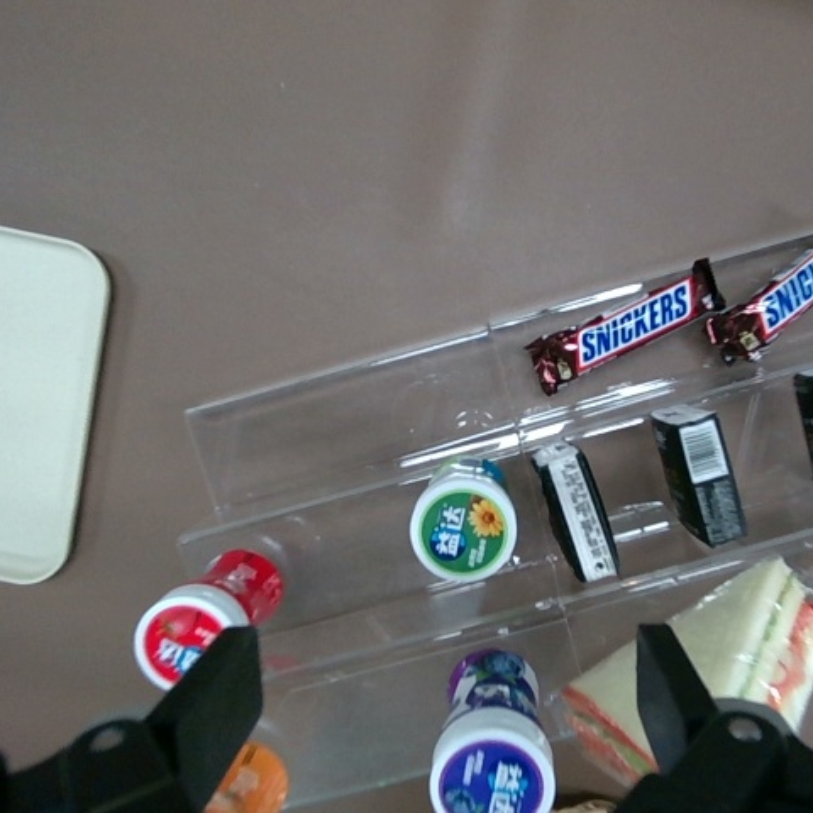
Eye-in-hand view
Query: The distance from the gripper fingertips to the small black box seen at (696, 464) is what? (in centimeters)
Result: about 23.8 cm
